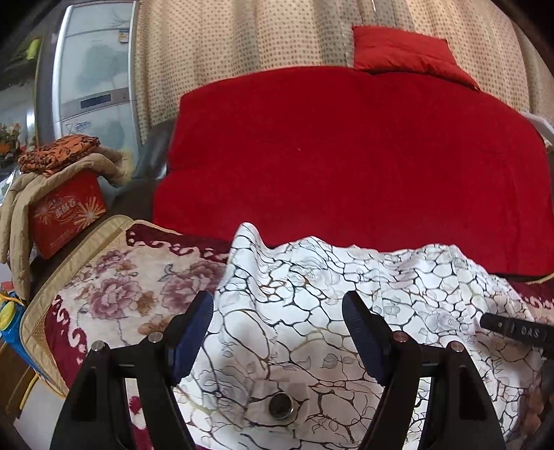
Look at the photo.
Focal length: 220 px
Q1. How much farther from the camera is the red blanket at (347,154) than the floral cover at (120,287)?
A1. 13.5 cm

Q2. Which has the lower depth value, the white garment at (312,312) or the spot at pixel (258,106)?
A2. the white garment at (312,312)

Q3. which is nearer, the spot at pixel (135,247) or the round metal button at (281,405)
A3. the round metal button at (281,405)

Q4. How do the spot at pixel (413,112) and the spot at pixel (101,275) compare, which is closer to the camera?
A4. the spot at pixel (101,275)

